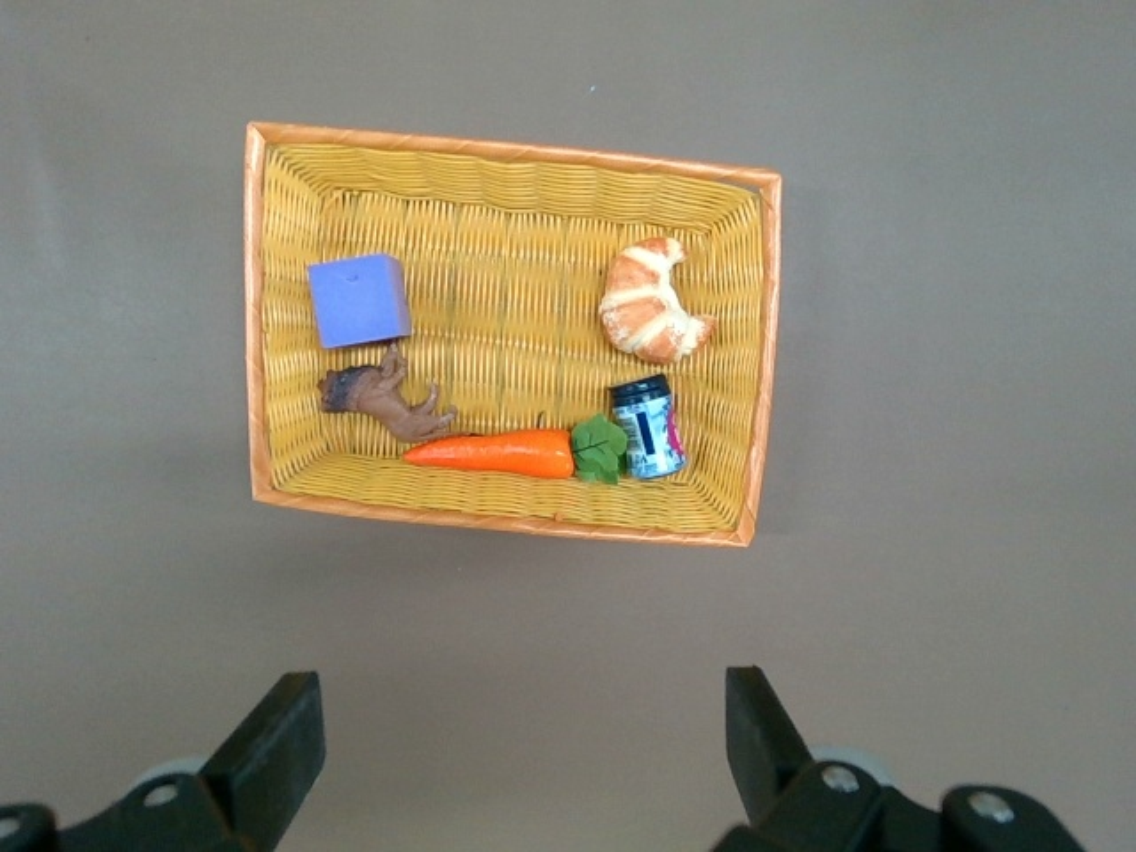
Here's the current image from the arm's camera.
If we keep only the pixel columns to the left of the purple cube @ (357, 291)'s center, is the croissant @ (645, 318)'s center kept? no
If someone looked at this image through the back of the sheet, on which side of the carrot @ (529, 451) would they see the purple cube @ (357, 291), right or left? right
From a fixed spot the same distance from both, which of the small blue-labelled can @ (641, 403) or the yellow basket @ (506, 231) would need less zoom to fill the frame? the yellow basket
